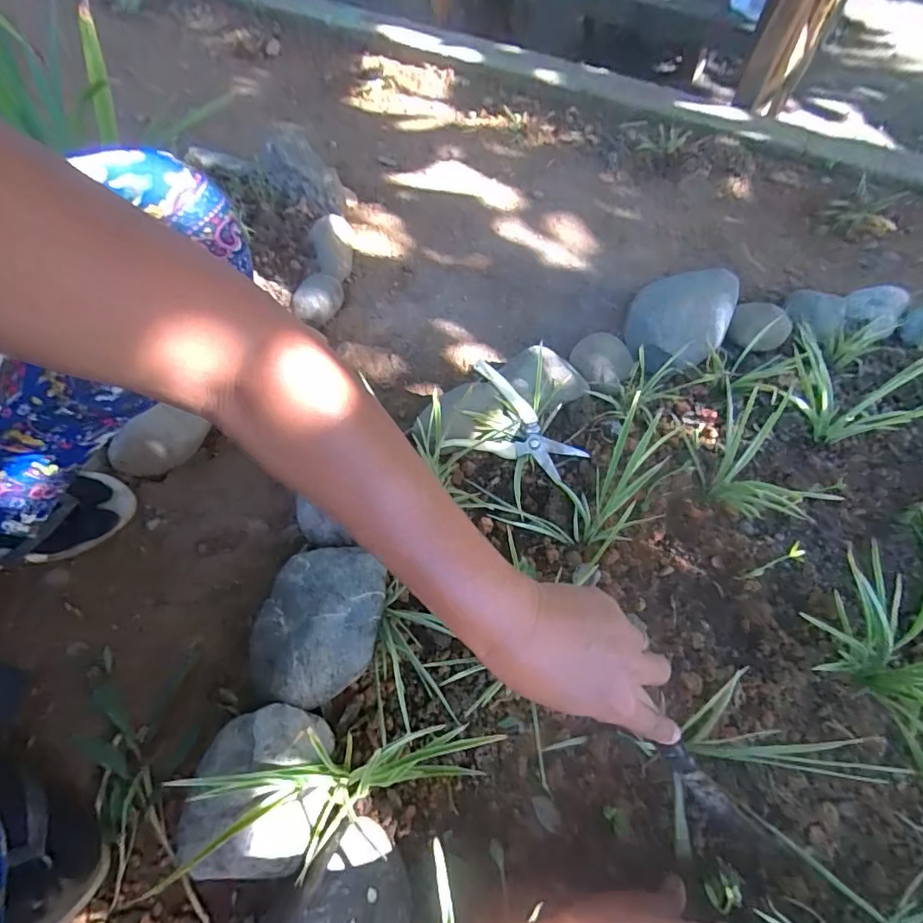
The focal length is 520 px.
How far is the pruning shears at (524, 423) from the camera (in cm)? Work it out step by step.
Edges: (480, 361), (587, 458)
Real size across the line of sight ≈ 17.4 cm
Apparent size = √((587 − 480)² + (458 − 361)²) = 144 px
Distance = focal length × real size ÷ apparent size = 520 × 17.4 ÷ 144 = 62.8 cm
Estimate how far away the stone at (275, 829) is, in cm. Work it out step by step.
Edges: (271, 703), (270, 879)
Real size across the line of sight ≈ 14.7 cm
Apparent size = √((271 − 270)² + (879 − 703)²) = 176 px
Distance = focal length × real size ÷ apparent size = 520 × 14.7 ÷ 176 = 43.4 cm
